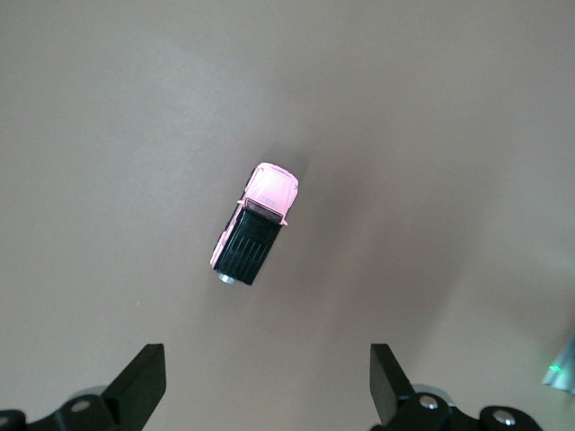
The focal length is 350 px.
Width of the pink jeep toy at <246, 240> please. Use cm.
approx. 5.1cm

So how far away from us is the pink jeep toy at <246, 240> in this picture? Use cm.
approx. 35.0cm

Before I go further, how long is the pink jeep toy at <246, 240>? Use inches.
approx. 5.1in

